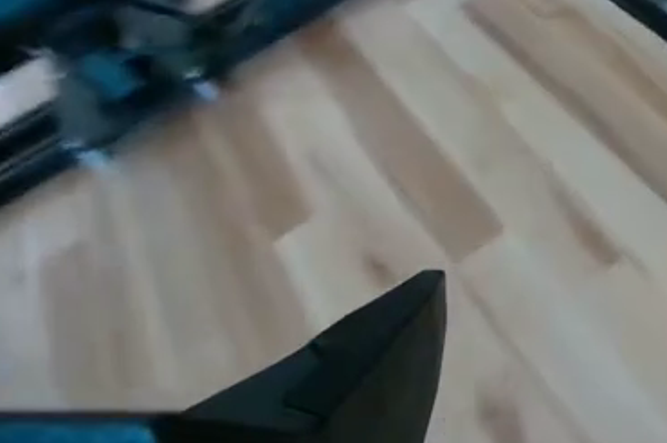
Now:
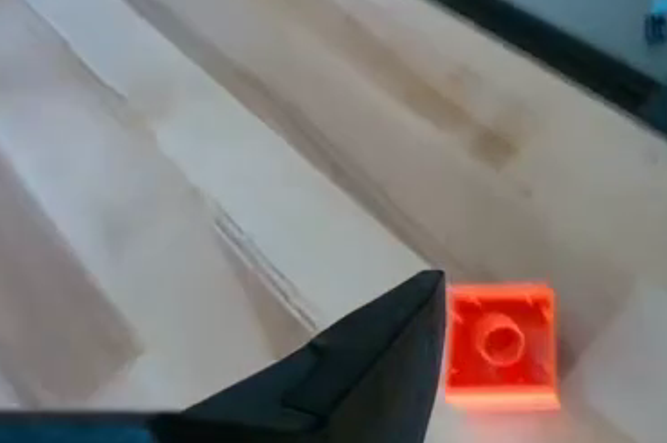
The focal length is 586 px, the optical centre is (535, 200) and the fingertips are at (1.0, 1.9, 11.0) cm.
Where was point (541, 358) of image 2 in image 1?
out of view
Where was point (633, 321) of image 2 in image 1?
out of view
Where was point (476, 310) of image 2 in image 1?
out of view
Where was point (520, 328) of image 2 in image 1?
out of view
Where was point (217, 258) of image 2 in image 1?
[543, 187]
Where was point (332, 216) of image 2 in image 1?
[614, 174]
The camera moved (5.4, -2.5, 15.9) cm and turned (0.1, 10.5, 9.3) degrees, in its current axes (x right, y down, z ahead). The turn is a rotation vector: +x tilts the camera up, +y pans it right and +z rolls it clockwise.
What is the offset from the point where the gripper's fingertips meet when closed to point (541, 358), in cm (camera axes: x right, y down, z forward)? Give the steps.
In image 1: out of view, so can't triangulate
Depth ≈ 16.1 cm
Right of the camera = (x - centre x) * depth / focal length = (541 - 535) * 16.1 / 586 = 0.2 cm
Down from the camera = (y - centre y) * depth / focal length = (358 - 200) * 16.1 / 586 = 4.3 cm
Offset = (right, down, depth) - fingertips = (0.2, 4.3, 16.1) - (1.0, 1.9, 11.0) = (-0.8, 2.4, 5.1) cm
If I closed now, would that point be between the fingertips? no
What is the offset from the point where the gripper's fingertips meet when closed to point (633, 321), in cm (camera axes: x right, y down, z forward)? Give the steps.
In image 1: out of view, so can't triangulate
Depth ≈ 18.4 cm
Right of the camera = (x - centre x) * depth / focal length = (633 - 535) * 18.4 / 586 = 3.1 cm
Down from the camera = (y - centre y) * depth / focal length = (321 - 200) * 18.4 / 586 = 3.8 cm
Offset = (right, down, depth) - fingertips = (3.1, 3.8, 18.4) - (1.0, 1.9, 11.0) = (2.1, 1.9, 7.4) cm
If I closed now, would that point be between the fingertips? no
